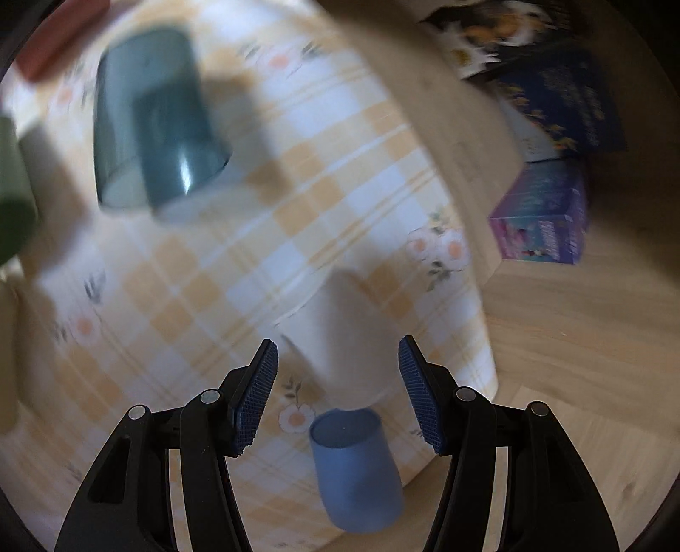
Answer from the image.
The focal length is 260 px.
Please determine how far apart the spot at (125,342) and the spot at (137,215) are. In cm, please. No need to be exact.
8

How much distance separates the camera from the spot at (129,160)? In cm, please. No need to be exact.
11

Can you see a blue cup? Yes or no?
Yes.

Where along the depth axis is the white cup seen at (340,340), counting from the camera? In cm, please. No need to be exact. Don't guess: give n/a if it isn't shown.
18

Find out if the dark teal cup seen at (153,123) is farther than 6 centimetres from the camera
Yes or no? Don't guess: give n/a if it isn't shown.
Yes.

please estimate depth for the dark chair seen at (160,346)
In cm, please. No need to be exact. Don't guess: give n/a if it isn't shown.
n/a

